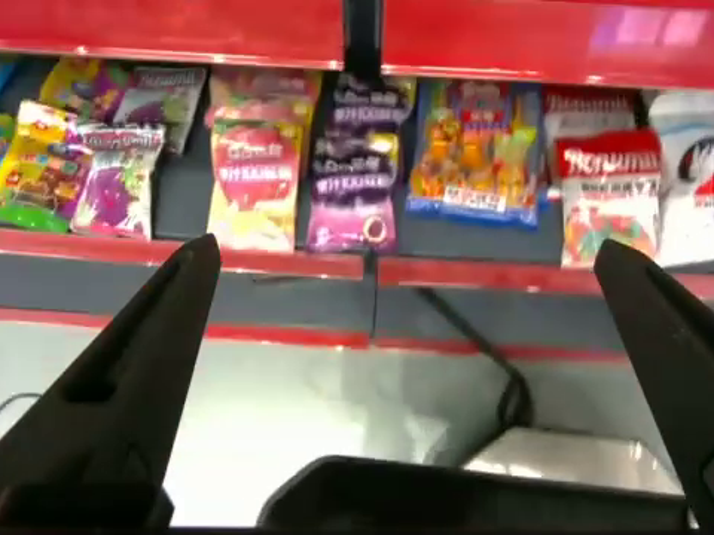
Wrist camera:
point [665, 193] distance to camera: 58.2 cm.
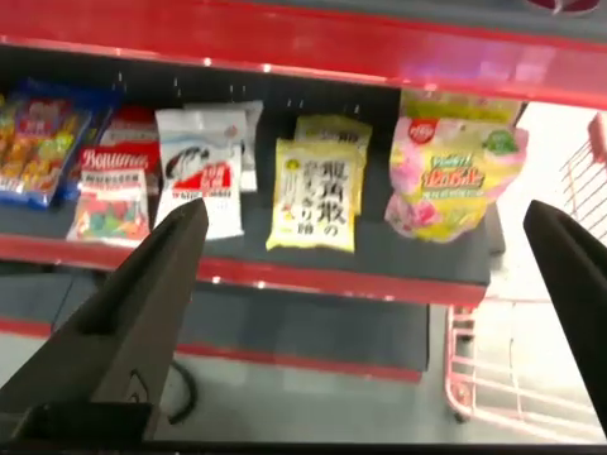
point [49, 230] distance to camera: 65.2 cm.
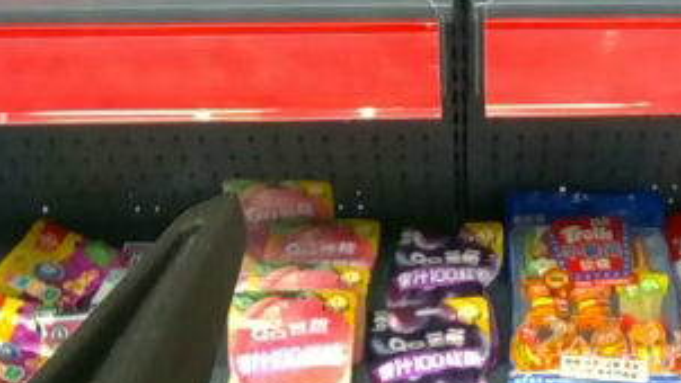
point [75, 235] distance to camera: 83.4 cm.
